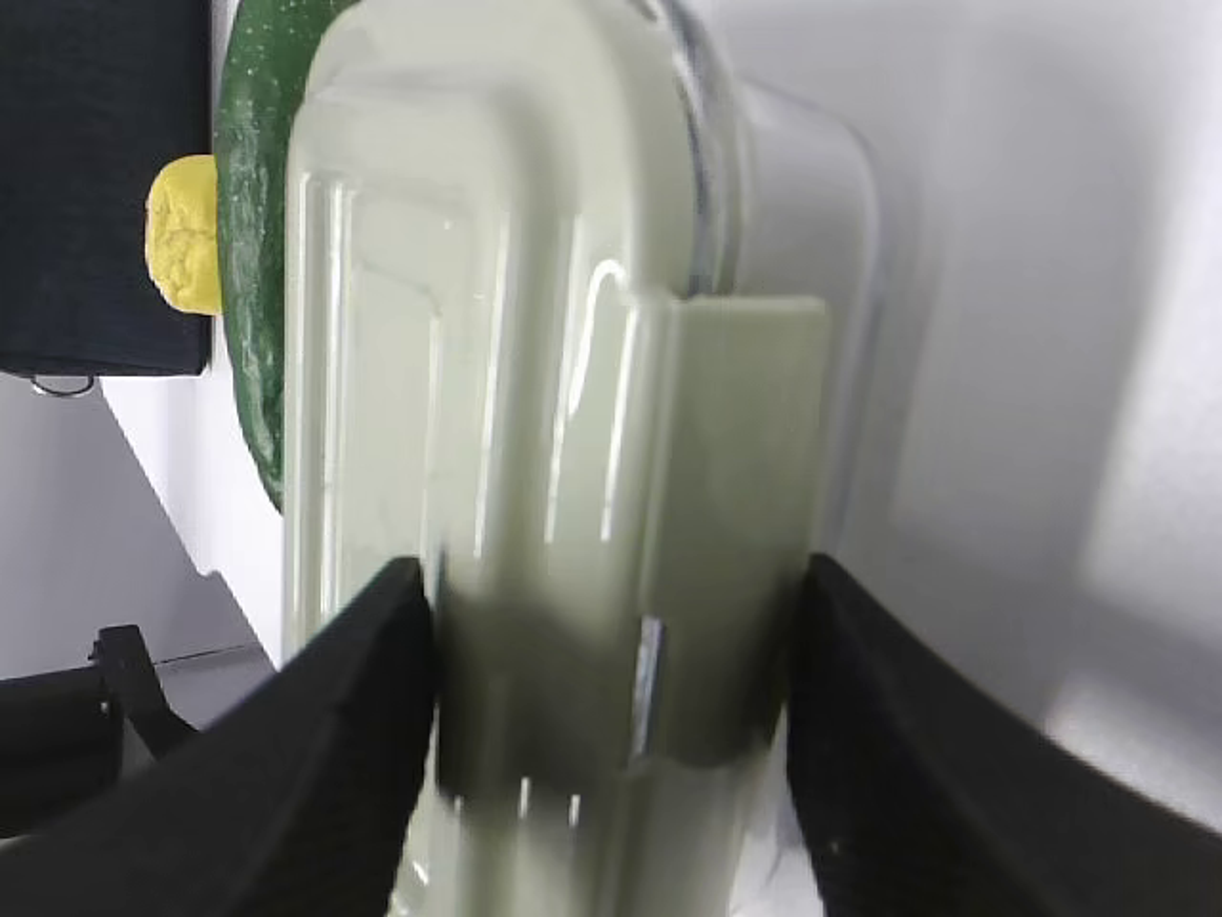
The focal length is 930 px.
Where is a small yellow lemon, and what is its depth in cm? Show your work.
Location: (180, 230)
Edge pixels: (179, 159), (184, 310)
Size in the image = sqrt((184 - 179)**2 + (310 - 159)**2) = 151 px
True size ~ 5.6 cm
Depth = focal length * true size / size in the image = 930 * 5.6 / 151 = 34.5 cm
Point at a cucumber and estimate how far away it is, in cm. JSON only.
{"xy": [277, 33], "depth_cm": 25.3}
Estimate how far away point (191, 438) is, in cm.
54.2
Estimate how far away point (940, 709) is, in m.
0.082
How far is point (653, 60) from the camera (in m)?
0.087
